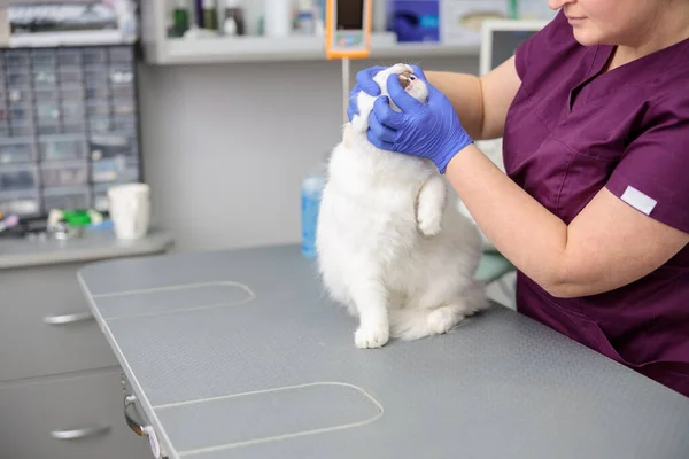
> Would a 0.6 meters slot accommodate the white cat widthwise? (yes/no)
Yes.
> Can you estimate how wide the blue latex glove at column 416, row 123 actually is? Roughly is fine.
0.1 meters.
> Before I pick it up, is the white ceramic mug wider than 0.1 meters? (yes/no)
No.
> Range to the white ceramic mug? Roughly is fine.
2.6 meters.
